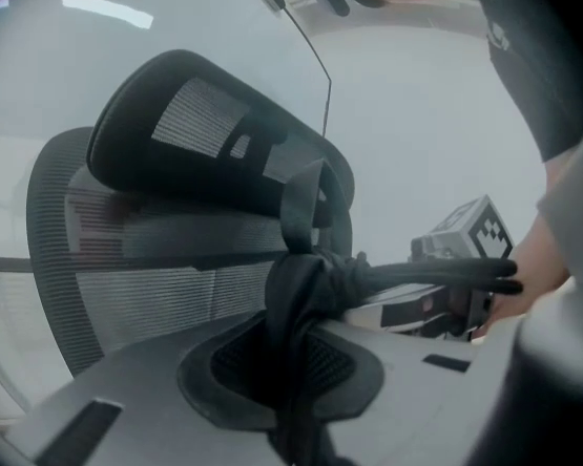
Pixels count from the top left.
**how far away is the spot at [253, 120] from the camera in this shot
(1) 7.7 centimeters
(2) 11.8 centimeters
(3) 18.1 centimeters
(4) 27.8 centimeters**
3

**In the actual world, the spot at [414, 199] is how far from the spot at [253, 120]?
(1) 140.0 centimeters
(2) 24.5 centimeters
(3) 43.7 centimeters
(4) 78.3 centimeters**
4

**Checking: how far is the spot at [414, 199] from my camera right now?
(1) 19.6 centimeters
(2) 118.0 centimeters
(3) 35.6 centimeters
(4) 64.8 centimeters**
4

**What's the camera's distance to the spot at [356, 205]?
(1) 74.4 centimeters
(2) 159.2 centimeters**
1

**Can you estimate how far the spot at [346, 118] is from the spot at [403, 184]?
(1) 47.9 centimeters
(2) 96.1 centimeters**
1

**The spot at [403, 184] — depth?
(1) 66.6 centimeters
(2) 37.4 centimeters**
1

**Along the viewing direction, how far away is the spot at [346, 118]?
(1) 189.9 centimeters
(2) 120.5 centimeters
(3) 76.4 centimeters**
3

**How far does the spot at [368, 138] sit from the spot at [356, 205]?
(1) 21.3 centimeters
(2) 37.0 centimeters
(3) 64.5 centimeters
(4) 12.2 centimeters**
2

